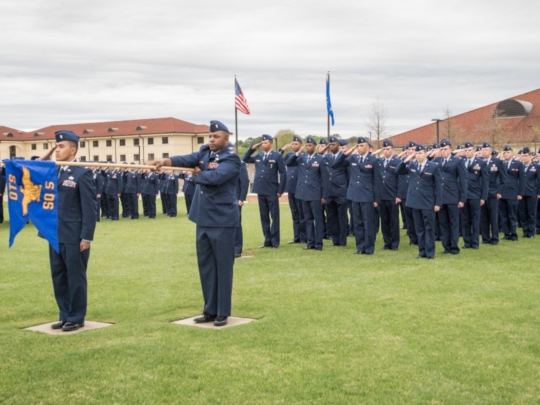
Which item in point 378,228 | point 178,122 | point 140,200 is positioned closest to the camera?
point 378,228

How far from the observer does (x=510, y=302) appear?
7.81 metres

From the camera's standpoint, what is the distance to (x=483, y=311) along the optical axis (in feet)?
24.2

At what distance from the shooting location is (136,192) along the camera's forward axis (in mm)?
24604

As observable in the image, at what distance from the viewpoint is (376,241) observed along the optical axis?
49.1 feet

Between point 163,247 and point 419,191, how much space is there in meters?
5.46

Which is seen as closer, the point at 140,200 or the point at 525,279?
the point at 525,279

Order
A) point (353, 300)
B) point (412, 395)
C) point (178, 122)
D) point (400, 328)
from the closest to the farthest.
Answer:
point (412, 395) < point (400, 328) < point (353, 300) < point (178, 122)

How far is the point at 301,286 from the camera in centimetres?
909

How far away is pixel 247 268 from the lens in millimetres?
10911

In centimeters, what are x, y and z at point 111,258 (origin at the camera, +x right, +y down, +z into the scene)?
(-286, 102, 1241)

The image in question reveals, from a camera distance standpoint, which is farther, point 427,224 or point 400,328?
point 427,224

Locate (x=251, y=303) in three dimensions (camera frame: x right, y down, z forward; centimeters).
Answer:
(-22, 119, 805)

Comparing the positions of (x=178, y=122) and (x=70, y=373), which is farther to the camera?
(x=178, y=122)

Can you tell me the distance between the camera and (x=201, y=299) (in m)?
8.40

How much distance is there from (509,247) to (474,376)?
29.3ft

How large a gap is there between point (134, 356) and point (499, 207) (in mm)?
11884

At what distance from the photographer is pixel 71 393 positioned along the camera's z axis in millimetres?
4977

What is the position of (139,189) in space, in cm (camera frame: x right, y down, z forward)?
(-470, -48, 2470)

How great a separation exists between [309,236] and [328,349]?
7593mm

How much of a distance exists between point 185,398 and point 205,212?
2.68 meters

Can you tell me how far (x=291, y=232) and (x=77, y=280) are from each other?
10.7 meters

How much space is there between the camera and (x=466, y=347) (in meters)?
5.97
